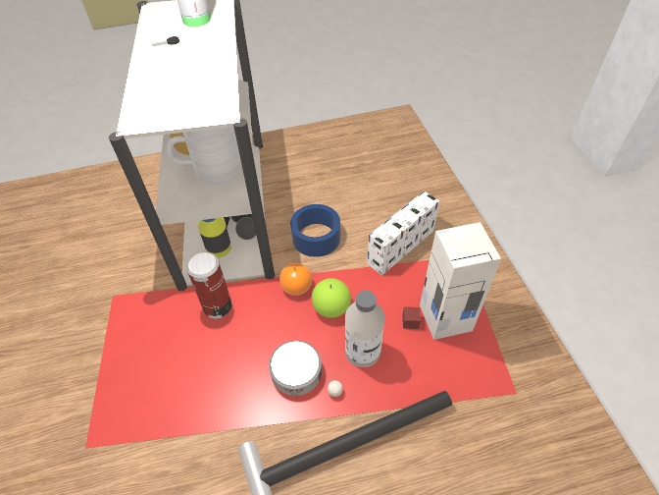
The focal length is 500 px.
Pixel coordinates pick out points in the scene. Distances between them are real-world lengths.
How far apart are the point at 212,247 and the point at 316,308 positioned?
0.800 ft

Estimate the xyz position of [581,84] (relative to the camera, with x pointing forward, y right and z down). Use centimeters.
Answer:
(255.8, 127.2, -82.2)

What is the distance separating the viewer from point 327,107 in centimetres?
249.0

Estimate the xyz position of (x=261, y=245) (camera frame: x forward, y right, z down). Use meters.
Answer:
(0.876, -0.120, -0.004)

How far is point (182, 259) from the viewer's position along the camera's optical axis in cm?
98.4

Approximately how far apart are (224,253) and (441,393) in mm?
482

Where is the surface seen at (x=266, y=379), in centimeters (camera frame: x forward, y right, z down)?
(82.9, -10.6, 21.9)

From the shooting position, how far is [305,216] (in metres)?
1.017

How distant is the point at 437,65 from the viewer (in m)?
2.703

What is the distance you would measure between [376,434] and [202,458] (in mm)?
264

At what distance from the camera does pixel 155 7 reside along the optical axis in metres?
0.904

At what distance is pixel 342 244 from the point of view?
3.311 ft

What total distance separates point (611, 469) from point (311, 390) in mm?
455

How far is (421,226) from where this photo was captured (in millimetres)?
959

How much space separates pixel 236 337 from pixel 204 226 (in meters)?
0.213

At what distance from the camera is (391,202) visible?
1.078 m

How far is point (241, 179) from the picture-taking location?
0.870 m

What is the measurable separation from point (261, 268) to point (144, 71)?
40.0cm
